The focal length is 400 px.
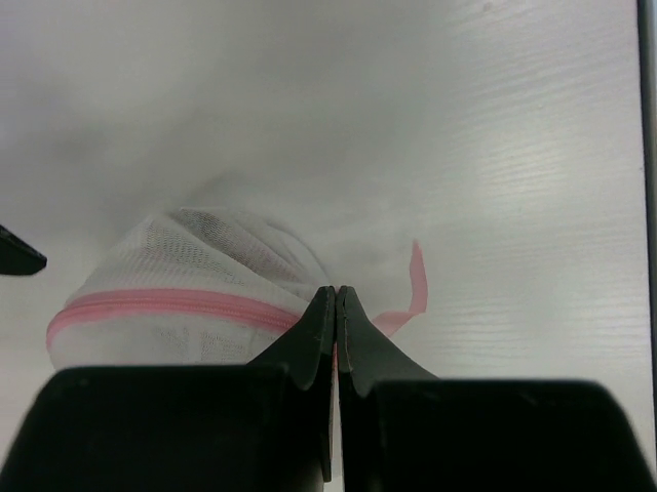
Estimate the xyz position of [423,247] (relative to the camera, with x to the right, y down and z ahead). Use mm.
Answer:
(50, 0, 225)

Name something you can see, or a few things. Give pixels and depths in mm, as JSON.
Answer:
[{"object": "zip", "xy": [175, 303], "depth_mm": 199}]

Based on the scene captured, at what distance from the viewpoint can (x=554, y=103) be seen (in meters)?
0.189

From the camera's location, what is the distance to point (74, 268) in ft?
0.974

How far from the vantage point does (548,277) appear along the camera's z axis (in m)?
0.213

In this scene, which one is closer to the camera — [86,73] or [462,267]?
[462,267]

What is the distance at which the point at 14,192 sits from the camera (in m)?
0.291

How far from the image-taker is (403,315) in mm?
240

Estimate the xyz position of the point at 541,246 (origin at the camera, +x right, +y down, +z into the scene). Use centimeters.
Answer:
(10.9, 0.0, 20.9)

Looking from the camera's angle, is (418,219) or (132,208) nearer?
(418,219)

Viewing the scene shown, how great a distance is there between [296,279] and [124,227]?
0.131 meters

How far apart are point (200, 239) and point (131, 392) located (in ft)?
0.702

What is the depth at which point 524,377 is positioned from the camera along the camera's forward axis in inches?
1.31

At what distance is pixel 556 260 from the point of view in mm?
209

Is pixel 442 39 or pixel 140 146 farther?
pixel 140 146

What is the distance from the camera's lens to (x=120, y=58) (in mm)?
239

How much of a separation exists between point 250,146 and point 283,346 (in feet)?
0.556

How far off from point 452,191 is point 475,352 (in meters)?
0.097
